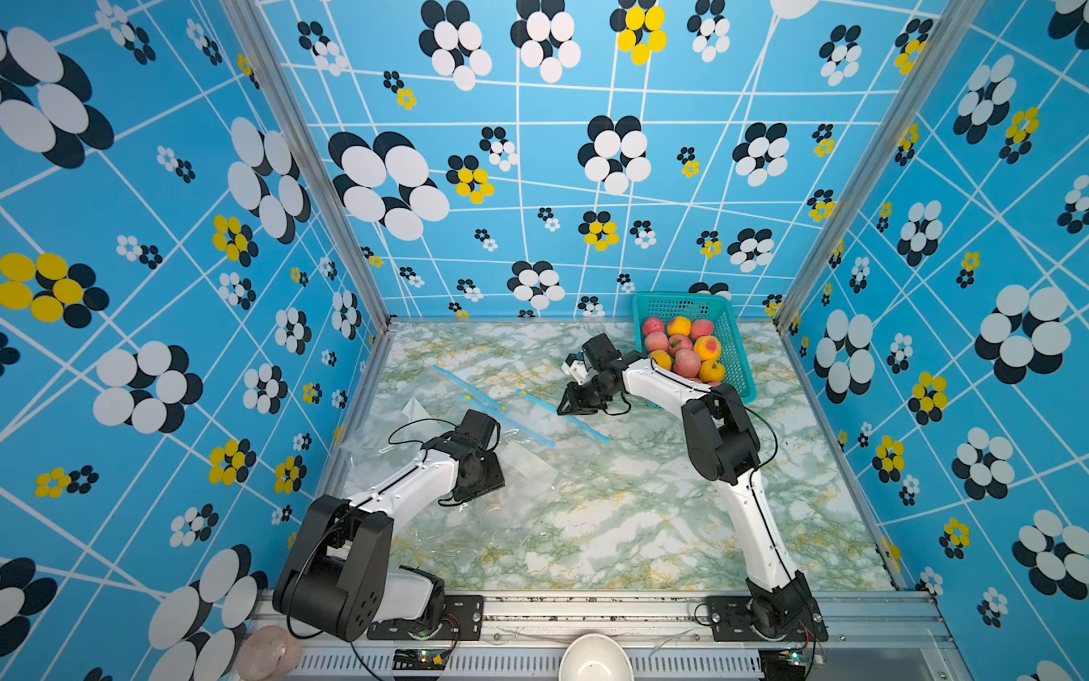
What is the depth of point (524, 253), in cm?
110.9
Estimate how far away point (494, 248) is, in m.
1.090
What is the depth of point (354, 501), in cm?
47.5
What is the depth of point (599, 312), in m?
1.263
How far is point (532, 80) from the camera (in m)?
0.800
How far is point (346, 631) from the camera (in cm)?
41.7
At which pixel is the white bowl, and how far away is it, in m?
(592, 656), 0.691 m
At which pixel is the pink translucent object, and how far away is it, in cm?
(267, 652), 71.3 cm
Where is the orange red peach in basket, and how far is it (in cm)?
(708, 347), 107.8 cm
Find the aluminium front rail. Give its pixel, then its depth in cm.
(527, 636), 73.7 cm
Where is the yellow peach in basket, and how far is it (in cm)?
(680, 325), 113.9 cm
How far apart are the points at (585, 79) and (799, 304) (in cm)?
83.0
